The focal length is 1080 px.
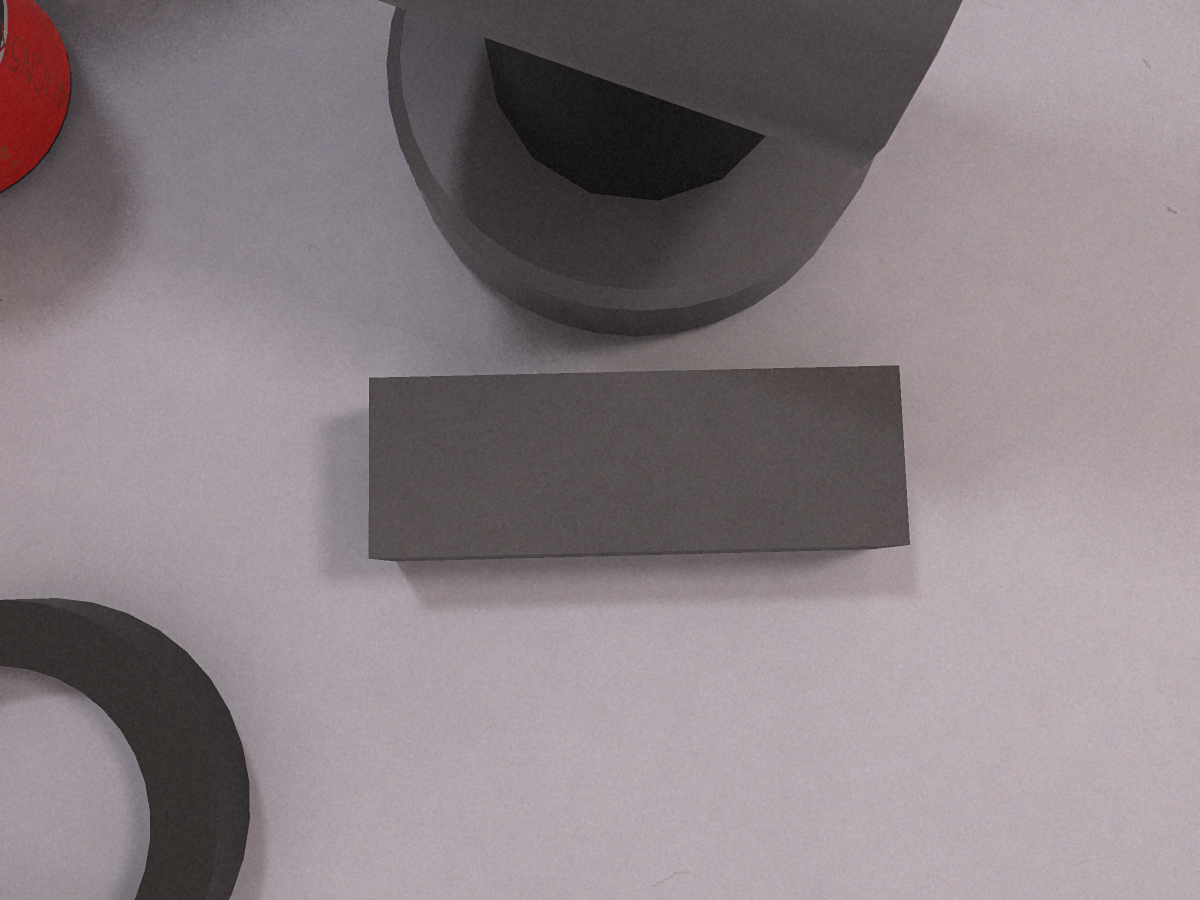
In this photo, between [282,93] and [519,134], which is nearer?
[519,134]

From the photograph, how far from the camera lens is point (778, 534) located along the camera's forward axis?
0.25m

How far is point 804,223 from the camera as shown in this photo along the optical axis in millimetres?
255

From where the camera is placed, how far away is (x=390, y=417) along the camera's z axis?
0.25m

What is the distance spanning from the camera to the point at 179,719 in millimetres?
251

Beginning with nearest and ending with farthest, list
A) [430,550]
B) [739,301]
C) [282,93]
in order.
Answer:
[430,550] → [739,301] → [282,93]

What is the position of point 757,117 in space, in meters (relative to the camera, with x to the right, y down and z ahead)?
(0.025, -0.052, 0.170)

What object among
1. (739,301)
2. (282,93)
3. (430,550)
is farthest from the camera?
(282,93)

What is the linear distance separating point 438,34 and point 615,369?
0.306 ft

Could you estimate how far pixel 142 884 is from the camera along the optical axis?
246 mm

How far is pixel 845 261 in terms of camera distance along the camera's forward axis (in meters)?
0.29

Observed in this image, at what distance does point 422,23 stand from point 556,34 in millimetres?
112

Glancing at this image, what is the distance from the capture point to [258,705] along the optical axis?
0.28 metres

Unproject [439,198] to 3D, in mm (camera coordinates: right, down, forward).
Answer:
(-38, -60, 257)

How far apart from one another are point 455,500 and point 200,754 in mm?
84

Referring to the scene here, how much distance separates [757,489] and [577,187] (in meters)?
0.08

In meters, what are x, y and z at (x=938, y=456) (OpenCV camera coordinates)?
(0.089, 0.002, 0.284)

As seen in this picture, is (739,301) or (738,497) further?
(739,301)

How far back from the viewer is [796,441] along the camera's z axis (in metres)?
0.25

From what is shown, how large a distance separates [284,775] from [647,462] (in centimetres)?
12.3

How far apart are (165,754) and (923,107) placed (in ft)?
0.83

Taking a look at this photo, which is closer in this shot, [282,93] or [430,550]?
[430,550]

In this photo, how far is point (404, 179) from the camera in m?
0.29
